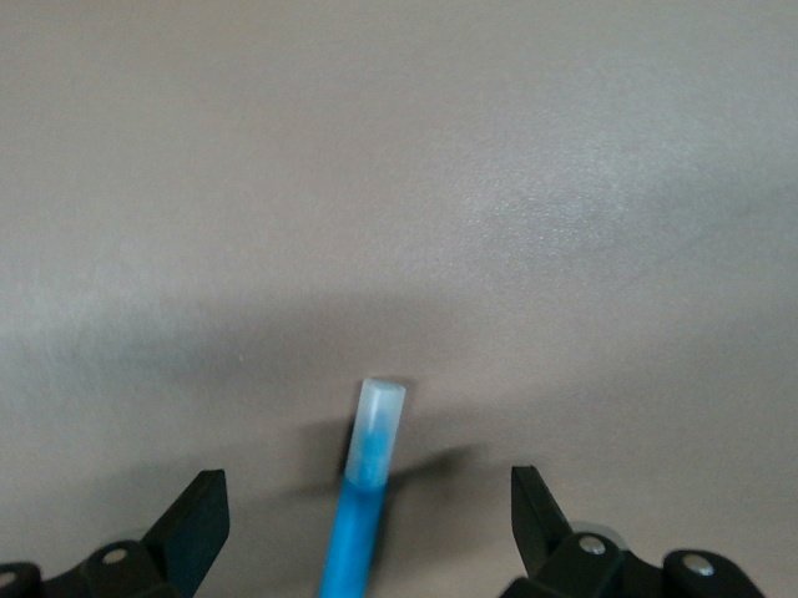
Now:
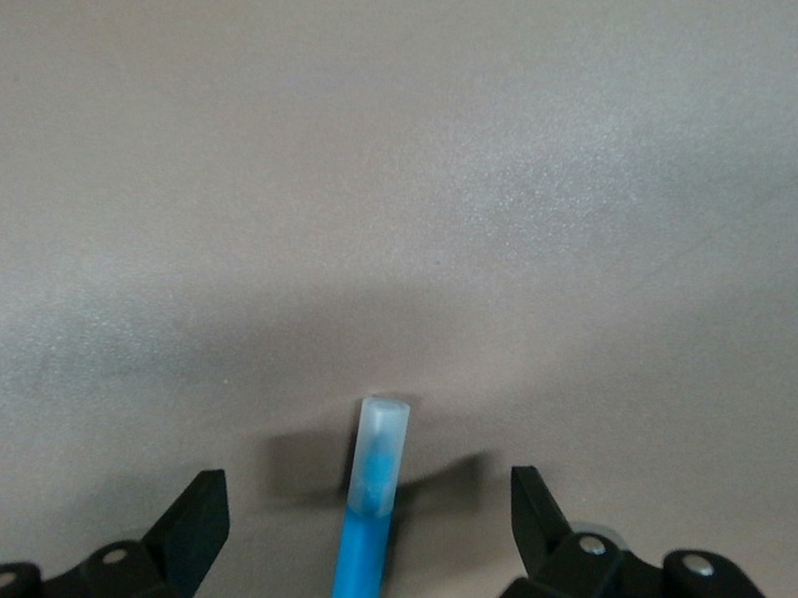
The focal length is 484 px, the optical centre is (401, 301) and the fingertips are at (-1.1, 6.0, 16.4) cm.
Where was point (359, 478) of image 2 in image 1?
[356, 452]
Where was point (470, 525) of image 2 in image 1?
[463, 509]
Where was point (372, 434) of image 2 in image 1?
[370, 411]
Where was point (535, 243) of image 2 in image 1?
[527, 245]
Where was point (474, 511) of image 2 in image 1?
[468, 495]
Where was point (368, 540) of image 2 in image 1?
[360, 517]
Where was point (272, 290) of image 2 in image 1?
[286, 278]
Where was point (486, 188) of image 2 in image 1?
[484, 194]
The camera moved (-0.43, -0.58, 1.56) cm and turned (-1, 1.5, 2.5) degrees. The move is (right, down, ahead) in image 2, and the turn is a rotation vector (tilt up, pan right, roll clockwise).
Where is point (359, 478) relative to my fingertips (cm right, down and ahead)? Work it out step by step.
Same point in image 1: (356, 452)
Lens distortion: small
Corrected for the turn = (356, 452) rotated by (1, -1.5, -2.5) degrees = (350, 445)
Parallax in y = 445 - 478 = -33 px
Pixels from centre = 445 - 301 = 144 px
Depth = (focal length * move down - pixels from centre * move ahead) / parallax = (484 * (-0.58) - 144 * 1.56) / (-33) = (-280.72 - 224.64) / (-33) = -505.36 / (-33) = 15.3 cm
Right of the camera = (x - centre x) * depth / focal length = (359 - 401) * 15.3 / 484 = -1.3 cm
Down from the camera = (y - centre y) * depth / focal length = (478 - 301) * 15.3 / 484 = 5.6 cm
From the fingertips = (right, down, depth) - fingertips = (-1.3, 5.6, 15.3) - (-1.1, 6.0, 16.4) = (-0.2, -0.4, -1.1) cm
Between the fingers? yes
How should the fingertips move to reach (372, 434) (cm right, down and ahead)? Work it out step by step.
Same point in image 1: (370, 411)
Lens distortion: small
Corrected for the turn = (370, 411) rotated by (1, -1.5, -2.5) degrees = (362, 404)
Parallax in y = 404 - 434 = -30 px
Pixels from centre = 404 - 301 = 103 px
Depth = (focal length * move down - pixels from centre * move ahead) / parallax = (484 * (-0.58) - 103 * 1.56) / (-30) = (-280.72 - 160.68) / (-30) = -441.4 / (-30) = 14.7 cm
Right of the camera = (x - centre x) * depth / focal length = (372 - 401) * 14.7 / 484 = -0.9 cm
Down from the camera = (y - centre y) * depth / focal length = (434 - 301) * 14.7 / 484 = 4.0 cm
From the fingertips = (right, down, depth) - fingertips = (-0.9, 4.0, 14.7) - (-1.1, 6.0, 16.4) = (0.2, -2.0, -1.7) cm
Between the fingers? no
